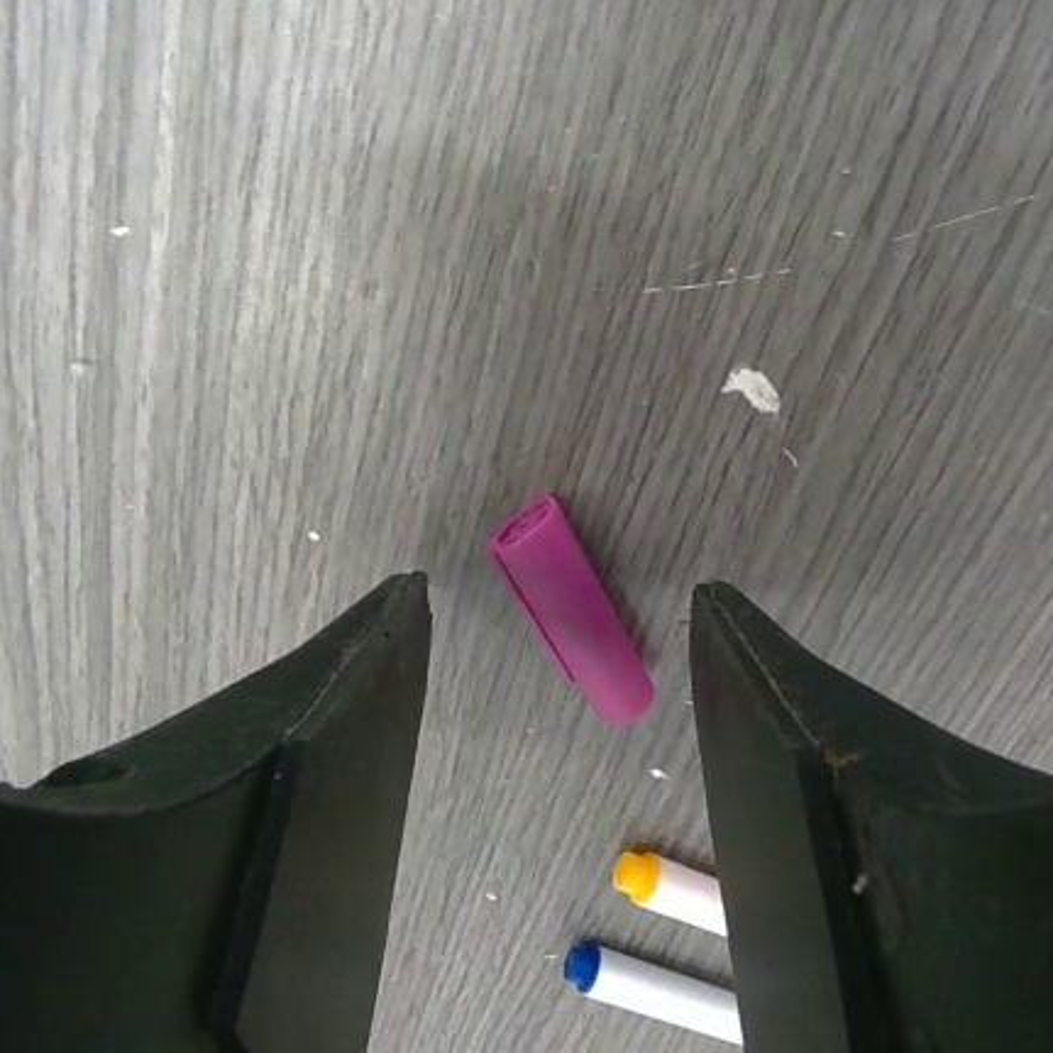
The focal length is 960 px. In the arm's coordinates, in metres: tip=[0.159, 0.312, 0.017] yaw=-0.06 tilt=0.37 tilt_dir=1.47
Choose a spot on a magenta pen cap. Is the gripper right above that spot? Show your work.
Magenta pen cap: pixel (538, 553)
Going straight down, the gripper lands at: (556, 592)
Offset right in the picture: about -0.002 m
Offset up in the picture: about 0.008 m
Picture right, in the arm's axes = (cos(yaw), sin(yaw)) = (cos(-0.06), sin(-0.06)) = (0.998, -0.060)
Picture up, in the arm's axes = (-sin(yaw), cos(yaw)) = (0.060, 0.998)
Move = offset right * picture right + offset up * picture up = -0.002 * (0.998, -0.060) + 0.008 * (0.060, 0.998) = (-0.002, 0.008) m
Goal = tip + move = (0.159, 0.312) + (-0.002, 0.008) = (0.157, 0.320) m
Distance to move = sqrt((-0.002)^2 + 0.008^2) = 0.008 m
Lined up (within 0.02 m)? 0.008 < 0.02, so yes
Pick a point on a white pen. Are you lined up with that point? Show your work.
White pen: pixel (609, 978)
Going straight down, the gripper lands at: (556, 592)
Offset right in the picture: about 0.011 m
Offset up in the picture: about -0.100 m
Picture right, in the arm's axes = (cos(yaw), sin(yaw)) = (cos(-0.06), sin(-0.06)) = (0.998, -0.060)
Picture up, in the arm's axes = (-sin(yaw), cos(yaw)) = (0.060, 0.998)
Move = offset right * picture right + offset up * picture up = 0.011 * (0.998, -0.060) + (-0.100) * (0.060, 0.998) = (0.005, -0.100) m
Goal = tip + move = (0.159, 0.312) + (0.005, -0.100) = (0.164, 0.212) m
Distance to move = sqrt(0.005^2 + (-0.100)^2) = 0.100 m
Lined up (within 0.02 m)? 0.100 >= 0.02, so no
